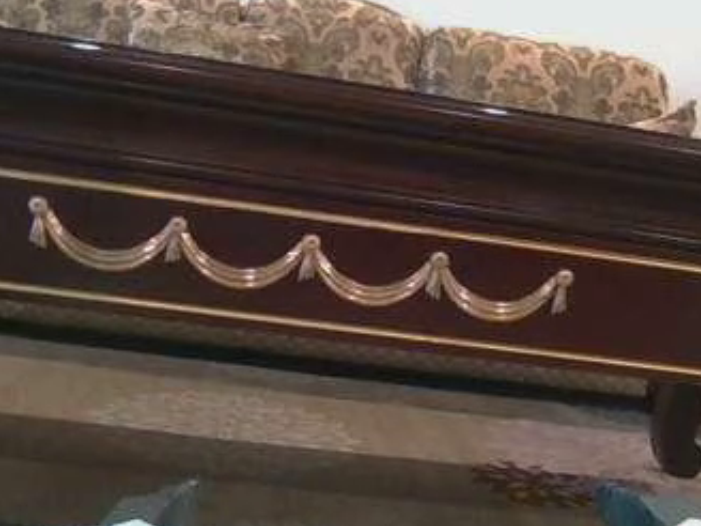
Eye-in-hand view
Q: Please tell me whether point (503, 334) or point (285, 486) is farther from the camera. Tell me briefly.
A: The more distant is point (285, 486).
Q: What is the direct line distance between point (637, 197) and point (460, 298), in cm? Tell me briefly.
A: ~17.4 centimeters
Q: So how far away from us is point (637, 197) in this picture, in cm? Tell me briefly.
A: Around 71.8 centimeters.
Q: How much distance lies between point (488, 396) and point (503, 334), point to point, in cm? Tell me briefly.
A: Around 127.6 centimeters, point to point.
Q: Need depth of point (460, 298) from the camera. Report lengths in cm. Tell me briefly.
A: Its depth is about 72.3 centimeters.
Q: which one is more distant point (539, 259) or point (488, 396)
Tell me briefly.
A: Farther: point (488, 396)
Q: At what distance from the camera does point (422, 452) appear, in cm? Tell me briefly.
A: Maybe 144.4 centimeters.
